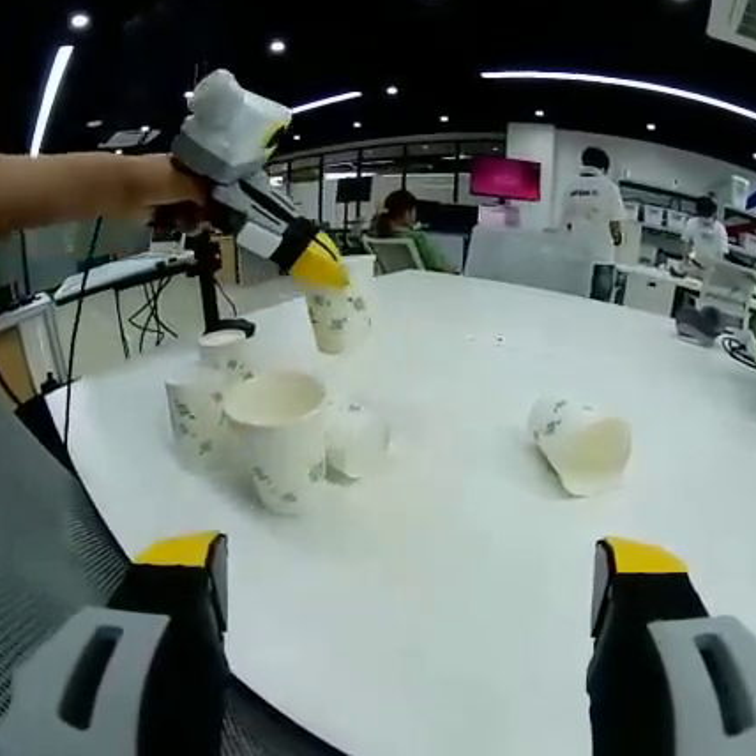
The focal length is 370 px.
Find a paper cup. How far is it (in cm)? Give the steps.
Position in the image: (338, 309)
Endpoints: (308, 305), (371, 305)
Apparent size = 371 - 308 = 63 px
Real size ~ 5.7 cm
Distance = focal length * real size / apparent size = 370 * 5.7 / 63 = 33.5 cm
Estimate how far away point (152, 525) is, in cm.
22.0
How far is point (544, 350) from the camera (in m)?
0.61
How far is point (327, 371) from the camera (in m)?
0.50
